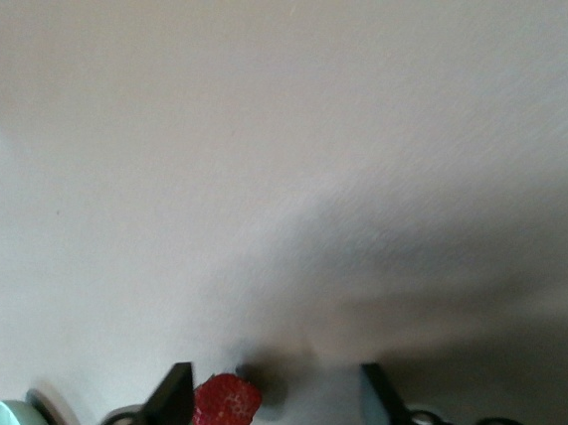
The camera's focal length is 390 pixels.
> The red strawberry at pixel (227, 401) relative to the end effector axis, up/down, as seen from the wrist camera?
1.2 centimeters down
> Across and up/down, how far is the pale mint plate at pixel (17, 417) from where the TCP is pointing?
27.9 centimeters to the left / 14.5 centimeters down
> gripper to the red strawberry at pixel (227, 401): go left or go right?
Left
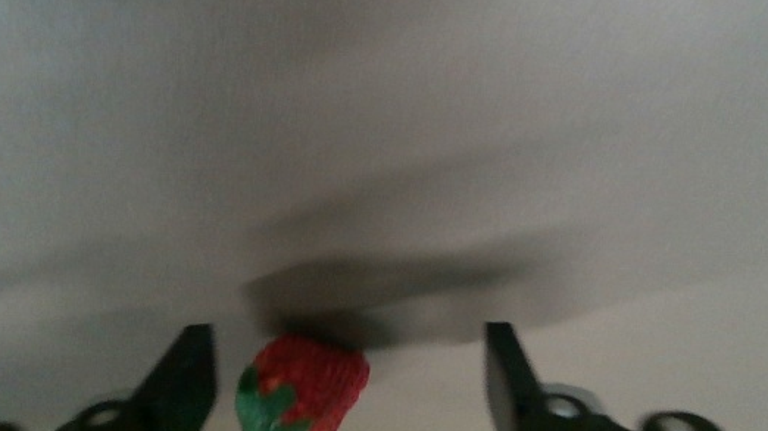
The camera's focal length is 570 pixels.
> The strawberry at pixel (300, 386) relative to the end effector axis, up/down, as seen from the wrist camera?
0.6 centimeters down
> gripper to the strawberry at pixel (300, 386): go left or go right?
Left
